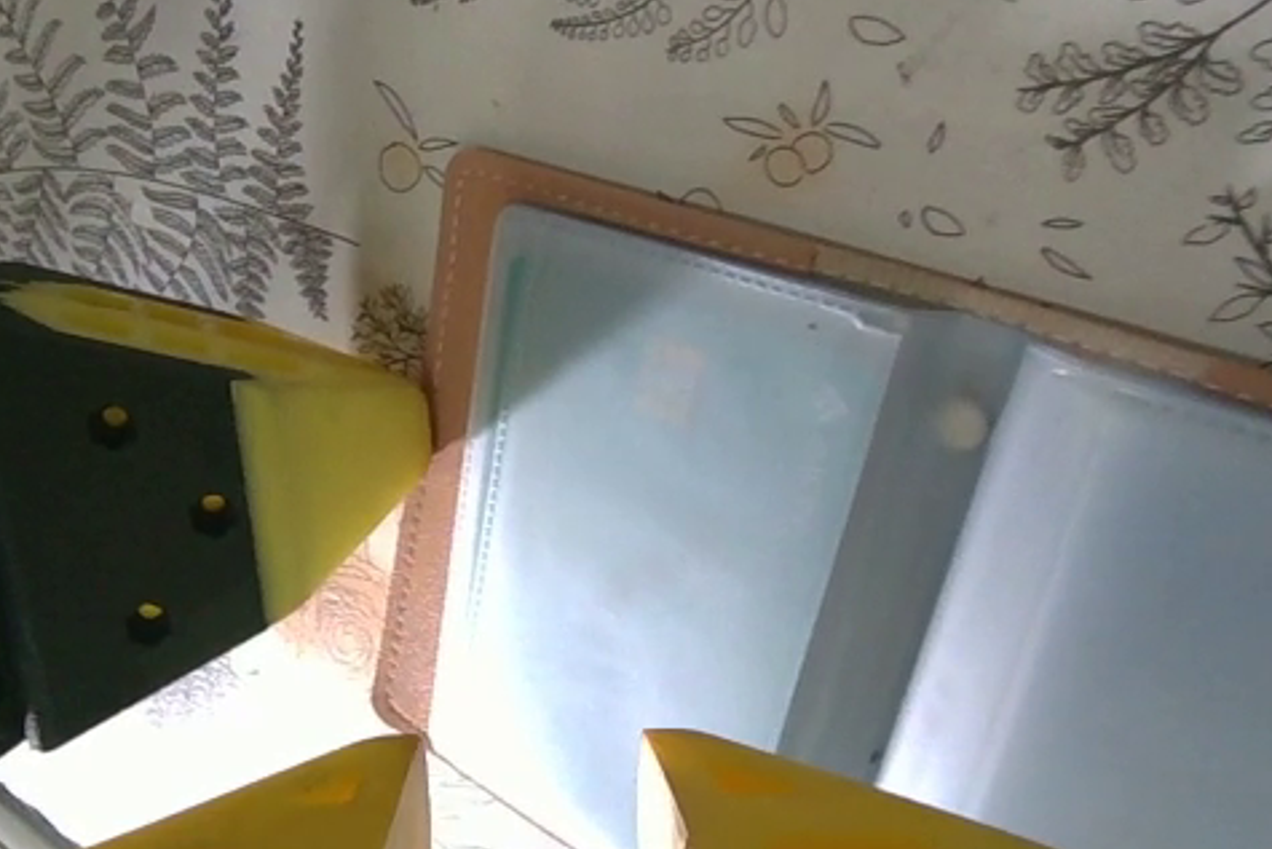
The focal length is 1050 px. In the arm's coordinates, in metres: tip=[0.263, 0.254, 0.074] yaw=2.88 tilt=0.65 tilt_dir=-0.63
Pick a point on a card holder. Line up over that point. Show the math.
Card holder: at (732, 520)
Going straight down, the gripper lands at: (763, 585)
Error right in the picture ~ -0.004 m
Error up in the picture ~ 0.008 m
Picture right, in the arm's axes = (cos(yaw), sin(yaw)) = (cos(2.88), sin(2.88)) = (-0.966, 0.259)
Picture up, in the arm's axes = (-sin(yaw), cos(yaw)) = (-0.259, -0.966)
Move = error right * picture right + error up * picture up = -0.004 * (-0.966, 0.259) + 0.008 * (-0.259, -0.966) = (0.002, -0.009) m
Goal = tip + move = (0.263, 0.254) + (0.002, -0.009) = (0.265, 0.245) m
Length of the move = sqrt(0.002**2 + (-0.009)**2) = 0.009 m
Lined up to begin with (within 0.02 m)? 0.009 < 0.02, so yes
